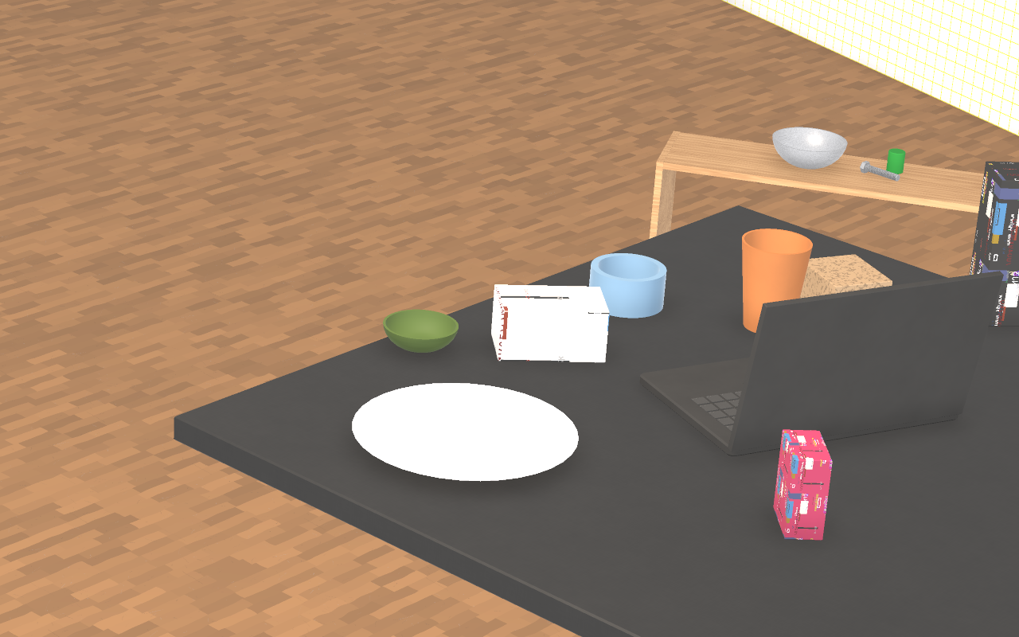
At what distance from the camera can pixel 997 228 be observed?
3223 millimetres

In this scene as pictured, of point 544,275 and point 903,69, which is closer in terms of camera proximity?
point 544,275

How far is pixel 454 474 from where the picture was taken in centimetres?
276.3

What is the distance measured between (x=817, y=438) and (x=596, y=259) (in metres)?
0.61

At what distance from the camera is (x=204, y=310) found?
542.7cm

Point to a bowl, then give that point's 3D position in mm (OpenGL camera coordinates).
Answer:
(420, 330), at (-105, -14, -3124)

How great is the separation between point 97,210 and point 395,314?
291.2cm

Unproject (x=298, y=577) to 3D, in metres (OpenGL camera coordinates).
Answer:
(-0.351, -0.432, -4.410)

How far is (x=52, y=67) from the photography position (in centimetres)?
682.8

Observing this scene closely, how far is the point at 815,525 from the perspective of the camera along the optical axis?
2703 millimetres

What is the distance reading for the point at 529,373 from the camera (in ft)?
10.00

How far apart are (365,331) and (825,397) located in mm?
2572

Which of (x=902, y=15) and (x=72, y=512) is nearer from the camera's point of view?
(x=72, y=512)

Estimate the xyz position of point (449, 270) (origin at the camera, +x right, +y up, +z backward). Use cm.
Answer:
(-13.0, 10.4, -572.0)

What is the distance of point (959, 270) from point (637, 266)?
2776 mm

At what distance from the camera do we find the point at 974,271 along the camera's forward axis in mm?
3302

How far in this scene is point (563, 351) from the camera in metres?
3.08

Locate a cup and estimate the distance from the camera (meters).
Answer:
(771, 269), 3.157 meters

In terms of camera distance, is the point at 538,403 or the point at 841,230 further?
the point at 841,230
